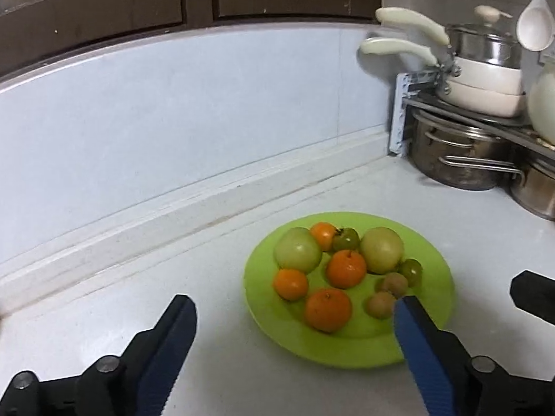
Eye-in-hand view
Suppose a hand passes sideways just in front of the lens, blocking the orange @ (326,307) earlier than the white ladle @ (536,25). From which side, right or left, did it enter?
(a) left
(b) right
(a) left
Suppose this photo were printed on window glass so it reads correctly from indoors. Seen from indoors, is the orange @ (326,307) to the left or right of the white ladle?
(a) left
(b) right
(a) left
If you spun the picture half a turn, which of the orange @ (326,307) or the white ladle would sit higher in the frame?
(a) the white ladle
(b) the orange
(b) the orange
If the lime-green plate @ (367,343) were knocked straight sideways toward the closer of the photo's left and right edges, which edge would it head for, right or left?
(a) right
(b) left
(a) right
